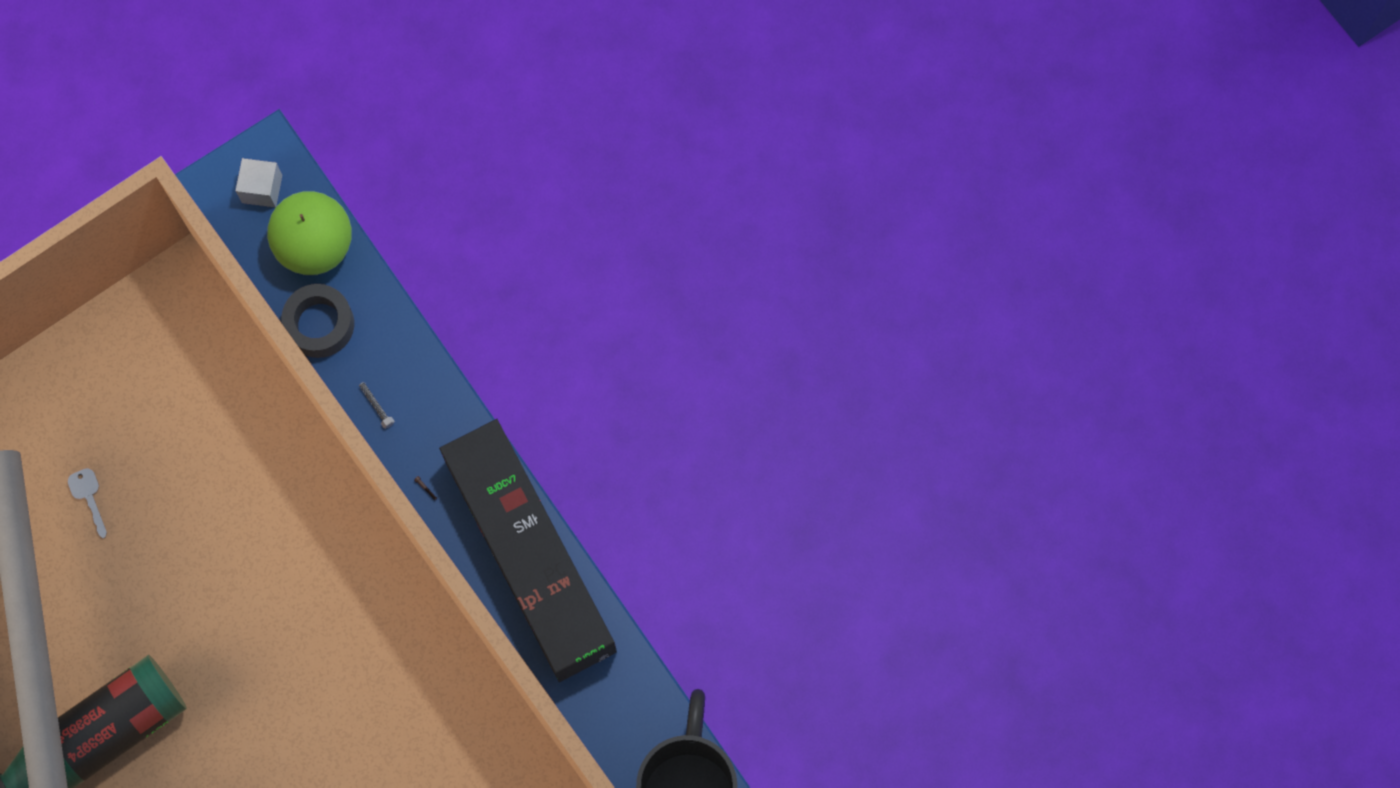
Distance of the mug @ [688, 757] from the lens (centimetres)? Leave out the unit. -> 173
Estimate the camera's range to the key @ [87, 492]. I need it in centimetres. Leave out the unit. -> 178
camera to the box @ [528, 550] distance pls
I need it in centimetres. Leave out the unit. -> 173
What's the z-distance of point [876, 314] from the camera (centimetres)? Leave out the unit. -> 269
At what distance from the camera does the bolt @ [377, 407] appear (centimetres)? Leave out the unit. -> 179
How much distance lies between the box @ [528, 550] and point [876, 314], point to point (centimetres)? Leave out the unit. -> 103
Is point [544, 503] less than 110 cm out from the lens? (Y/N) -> N
